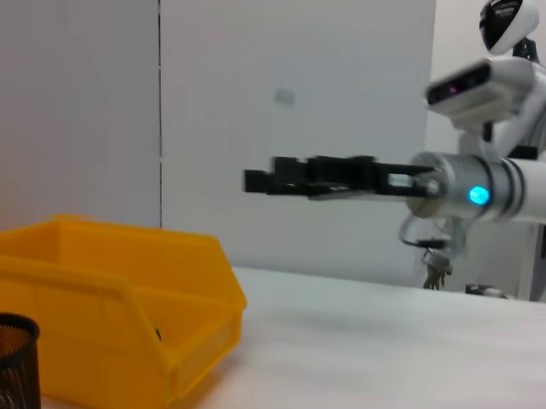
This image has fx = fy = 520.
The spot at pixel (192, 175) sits 32.5 in from the camera.
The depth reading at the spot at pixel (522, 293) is 81.9 in.
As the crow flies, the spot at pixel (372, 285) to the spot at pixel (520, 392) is 11.5 in.
